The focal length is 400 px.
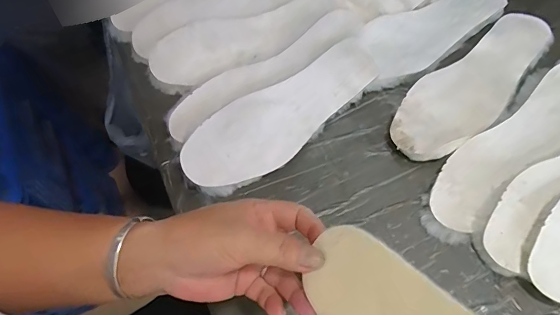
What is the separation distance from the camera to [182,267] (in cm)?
27.1

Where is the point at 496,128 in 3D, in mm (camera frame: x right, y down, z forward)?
(243, -33, 448)

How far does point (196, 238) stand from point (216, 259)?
0.020 m

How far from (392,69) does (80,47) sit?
0.745 m

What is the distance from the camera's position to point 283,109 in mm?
466

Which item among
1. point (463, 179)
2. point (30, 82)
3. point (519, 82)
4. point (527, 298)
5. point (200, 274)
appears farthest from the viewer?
point (30, 82)

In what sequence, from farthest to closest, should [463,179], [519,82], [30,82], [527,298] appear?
[30,82], [519,82], [463,179], [527,298]

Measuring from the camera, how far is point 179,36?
1.709 feet

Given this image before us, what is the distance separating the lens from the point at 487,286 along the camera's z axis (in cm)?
37.9

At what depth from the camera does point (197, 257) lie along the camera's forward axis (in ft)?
0.883

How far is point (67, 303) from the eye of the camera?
301 mm

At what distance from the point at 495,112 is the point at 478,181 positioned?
0.295ft

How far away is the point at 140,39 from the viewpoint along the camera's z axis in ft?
1.724

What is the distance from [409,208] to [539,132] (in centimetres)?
17.5

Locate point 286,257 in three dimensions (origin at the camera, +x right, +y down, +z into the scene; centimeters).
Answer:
(0.5, 6.8, 27.1)

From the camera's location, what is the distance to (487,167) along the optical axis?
0.433 metres

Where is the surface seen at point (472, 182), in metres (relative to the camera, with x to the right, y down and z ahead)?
(0.205, 0.027, 0.425)

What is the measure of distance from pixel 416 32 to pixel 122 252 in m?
0.443

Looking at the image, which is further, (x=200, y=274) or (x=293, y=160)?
(x=293, y=160)

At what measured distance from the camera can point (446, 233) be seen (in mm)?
401

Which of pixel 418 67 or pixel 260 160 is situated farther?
pixel 418 67

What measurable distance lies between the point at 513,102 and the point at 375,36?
181 millimetres

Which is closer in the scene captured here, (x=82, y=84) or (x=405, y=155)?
(x=405, y=155)
